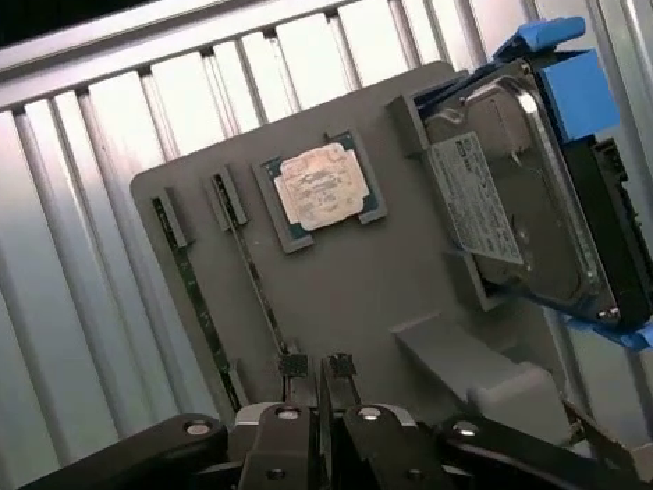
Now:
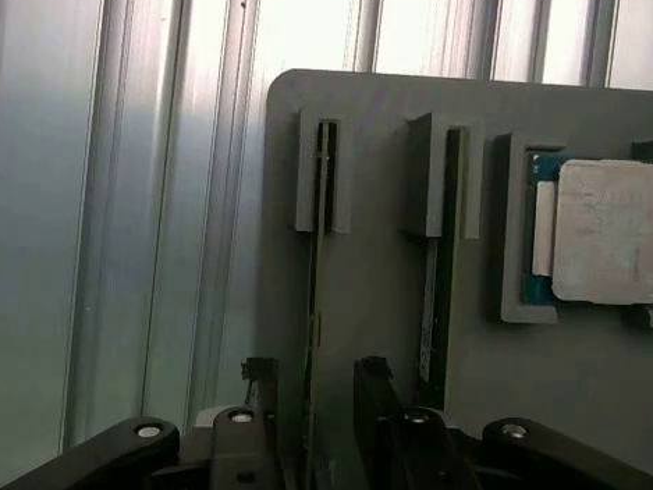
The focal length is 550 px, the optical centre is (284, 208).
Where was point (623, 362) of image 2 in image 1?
[367, 245]
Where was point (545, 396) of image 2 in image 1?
[334, 279]
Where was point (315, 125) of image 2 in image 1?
[151, 202]
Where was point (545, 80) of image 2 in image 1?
[268, 120]
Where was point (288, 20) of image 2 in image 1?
[126, 149]
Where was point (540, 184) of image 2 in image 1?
[275, 179]
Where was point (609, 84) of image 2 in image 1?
[302, 107]
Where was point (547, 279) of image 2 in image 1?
[299, 223]
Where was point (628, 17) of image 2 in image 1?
[297, 68]
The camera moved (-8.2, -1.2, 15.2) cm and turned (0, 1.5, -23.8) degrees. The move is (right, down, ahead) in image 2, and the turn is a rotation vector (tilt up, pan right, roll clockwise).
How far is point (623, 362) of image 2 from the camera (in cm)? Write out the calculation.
Same point in image 1: (367, 245)
Lens distortion: small
Without the rotation = (367, 245) rotated by (0, -1.5, 23.8) degrees = (331, 272)
Shift in x = 331 - 623 = -292 px
Pixels from centre = 331 - 284 = 47 px
Depth = (focal length · move right - pixels from centre · move ahead) / shift = (550 · (-8.2) - 47 · 15.2) / (-292) = (-4510 - 714.4) / (-292) = -5224.4 / (-292) = 17.9 cm
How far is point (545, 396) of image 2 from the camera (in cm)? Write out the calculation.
Same point in image 1: (334, 279)
Lens distortion: small
Without the rotation = (334, 279) rotated by (0, -1.5, 23.8) degrees = (287, 290)
Shift in x = 287 - 545 = -258 px
Pixels from centre = 287 - 284 = 3 px
Depth = (focal length · move right - pixels from centre · move ahead) / shift = (550 · (-8.2) - 3 · 15.2) / (-258) = (-4510 - 45.6) / (-258) = -4555.6 / (-258) = 17.7 cm
